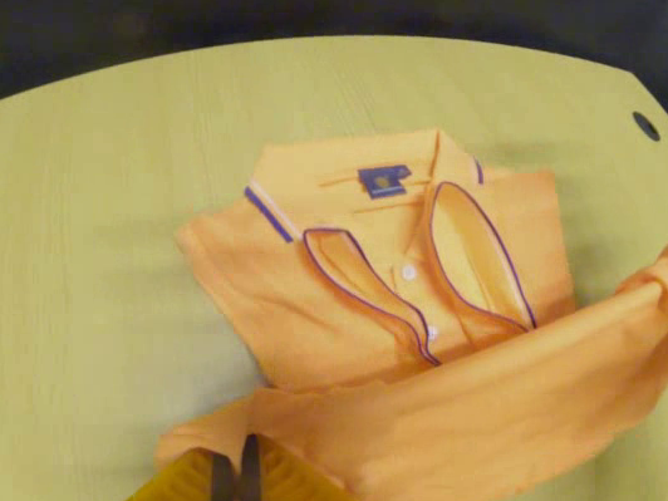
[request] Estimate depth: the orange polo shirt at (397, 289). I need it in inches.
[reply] approx. 11.7 in
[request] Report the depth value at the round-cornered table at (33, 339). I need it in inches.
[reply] approx. 10.0 in
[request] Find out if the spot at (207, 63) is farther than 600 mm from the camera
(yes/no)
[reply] no
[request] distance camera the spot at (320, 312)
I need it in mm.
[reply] approx. 284 mm
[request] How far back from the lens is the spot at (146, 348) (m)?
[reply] approx. 0.268 m
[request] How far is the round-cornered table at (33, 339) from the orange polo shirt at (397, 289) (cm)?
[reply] approx. 29.9 cm
